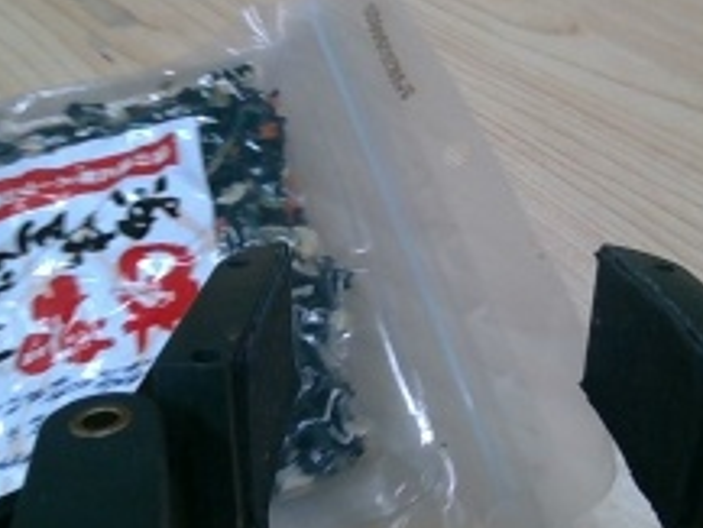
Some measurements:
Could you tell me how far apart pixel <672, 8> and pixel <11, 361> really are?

Measured in 3D, the distance from pixel <672, 8> to pixel <11, 361> is 0.242 meters.

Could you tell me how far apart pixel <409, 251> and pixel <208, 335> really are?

Measured in 3D, the distance from pixel <409, 251> to pixel <208, 335> is 0.130 meters.

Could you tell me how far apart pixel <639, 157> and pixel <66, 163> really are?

Measured in 3D, the distance from pixel <639, 157> to pixel <66, 163> is 0.173 meters.

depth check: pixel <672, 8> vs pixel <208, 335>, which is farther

Between pixel <672, 8> and pixel <208, 335>, the object deeper in the scene is pixel <672, 8>.

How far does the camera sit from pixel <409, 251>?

The depth of pixel <409, 251> is 0.205 meters.

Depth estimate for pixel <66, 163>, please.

The depth of pixel <66, 163> is 0.208 meters.

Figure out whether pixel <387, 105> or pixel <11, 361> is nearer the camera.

Between pixel <387, 105> and pixel <11, 361>, the nearer to the camera turns out to be pixel <11, 361>.

